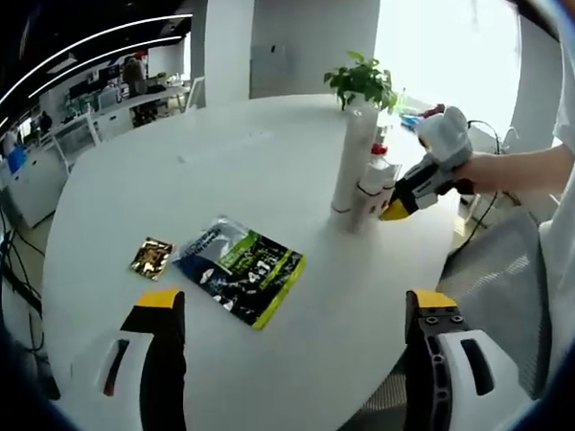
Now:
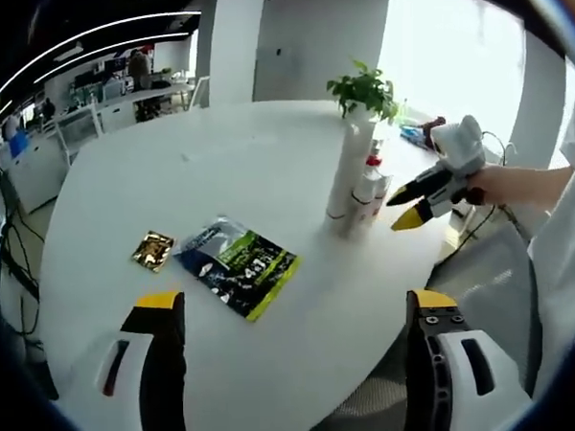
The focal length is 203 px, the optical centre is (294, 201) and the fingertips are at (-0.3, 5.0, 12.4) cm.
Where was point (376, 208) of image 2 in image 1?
[385, 199]
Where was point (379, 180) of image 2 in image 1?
[387, 169]
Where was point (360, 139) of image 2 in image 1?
[364, 127]
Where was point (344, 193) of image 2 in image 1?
[349, 186]
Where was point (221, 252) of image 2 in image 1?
[222, 256]
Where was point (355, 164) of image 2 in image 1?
[359, 154]
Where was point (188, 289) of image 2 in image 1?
[188, 294]
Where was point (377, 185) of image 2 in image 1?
[384, 174]
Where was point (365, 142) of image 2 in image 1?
[369, 130]
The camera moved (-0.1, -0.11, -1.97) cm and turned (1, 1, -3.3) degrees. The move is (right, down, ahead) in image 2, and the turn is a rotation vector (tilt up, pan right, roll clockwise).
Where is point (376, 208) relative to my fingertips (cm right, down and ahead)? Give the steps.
In image 1: (385, 199)
Lens distortion: small
Corrected for the turn = (385, 199) rotated by (-1, -1, 3.3) degrees = (381, 208)
Parallax in x = 381 - 376 = 5 px, too small to triangulate
Depth ~ 30.8 cm
Right of the camera ~ 13.1 cm
Down from the camera ~ 1.1 cm
From the fingertips = (right, down, depth) - fingertips = (13.1, 1.1, 30.8) - (-0.3, 5.0, 12.4) = (13.4, -3.9, 18.4) cm
Would the fingertips close on that exact spot? no
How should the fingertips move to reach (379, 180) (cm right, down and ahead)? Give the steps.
In image 1: (387, 169)
Lens distortion: small
Corrected for the turn = (387, 169) rotated by (-1, -1, 3.3) degrees = (384, 178)
Parallax in x = 384 - 379 = 5 px, too small to triangulate
Depth ~ 27.4 cm
Right of the camera ~ 12.3 cm
Down from the camera ~ -3.0 cm
From the fingertips = (right, down, depth) - fingertips = (12.3, -3.0, 27.4) - (-0.3, 5.0, 12.4) = (12.6, -8.0, 15.0) cm
Would the fingertips close on that exact spot? no
